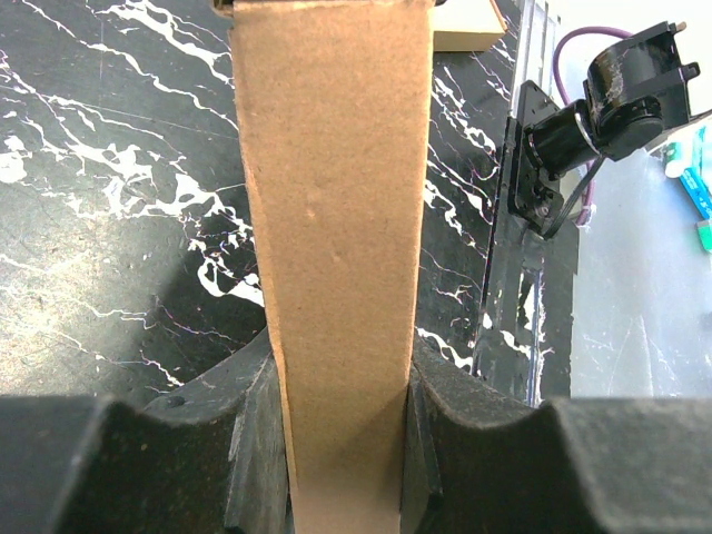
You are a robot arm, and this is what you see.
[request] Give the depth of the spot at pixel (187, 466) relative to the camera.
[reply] The depth is 5.2 centimetres.
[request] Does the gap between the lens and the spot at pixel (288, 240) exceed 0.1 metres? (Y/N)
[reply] N
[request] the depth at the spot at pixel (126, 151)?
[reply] Approximately 23.7 centimetres.
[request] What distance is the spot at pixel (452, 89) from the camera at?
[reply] About 43.1 centimetres from the camera.
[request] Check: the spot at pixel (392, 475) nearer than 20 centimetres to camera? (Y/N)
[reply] Y
